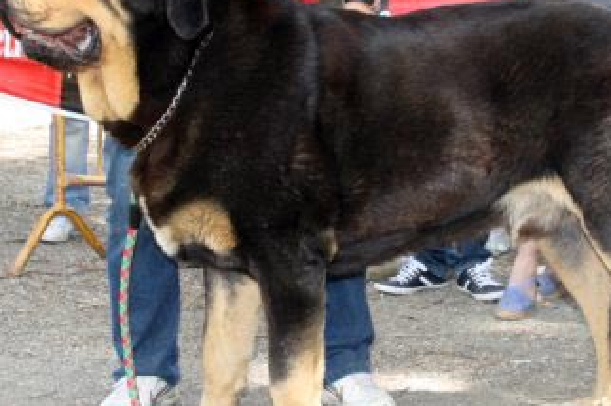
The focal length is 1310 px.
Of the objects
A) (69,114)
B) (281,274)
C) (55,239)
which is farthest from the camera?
(55,239)

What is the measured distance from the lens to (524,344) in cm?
553

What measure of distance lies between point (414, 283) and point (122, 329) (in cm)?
259

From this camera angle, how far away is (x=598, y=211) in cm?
384

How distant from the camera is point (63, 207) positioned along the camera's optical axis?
23.2ft

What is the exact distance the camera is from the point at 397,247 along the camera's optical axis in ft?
13.4

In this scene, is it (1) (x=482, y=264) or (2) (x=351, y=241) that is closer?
(2) (x=351, y=241)

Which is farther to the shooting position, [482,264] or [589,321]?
[482,264]

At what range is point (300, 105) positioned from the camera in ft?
12.5

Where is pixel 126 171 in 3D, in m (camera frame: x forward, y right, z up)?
(4.41, -0.60, 0.10)

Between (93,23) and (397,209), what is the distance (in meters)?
1.05

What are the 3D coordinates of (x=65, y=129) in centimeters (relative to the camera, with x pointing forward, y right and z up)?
(784, -142, 43)

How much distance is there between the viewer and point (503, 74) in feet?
12.9

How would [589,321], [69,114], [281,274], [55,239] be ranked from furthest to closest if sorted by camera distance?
[55,239], [69,114], [589,321], [281,274]

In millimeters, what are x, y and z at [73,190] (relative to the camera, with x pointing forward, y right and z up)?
(8564, -1496, 81)

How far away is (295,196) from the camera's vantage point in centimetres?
379

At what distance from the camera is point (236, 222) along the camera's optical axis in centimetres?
378

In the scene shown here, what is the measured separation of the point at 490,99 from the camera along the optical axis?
12.9ft

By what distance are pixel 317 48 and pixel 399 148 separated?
0.38m

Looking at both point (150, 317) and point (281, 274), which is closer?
point (281, 274)

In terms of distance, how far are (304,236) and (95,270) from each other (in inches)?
135

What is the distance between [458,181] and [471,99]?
0.25 meters

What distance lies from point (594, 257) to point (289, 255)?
3.85 feet
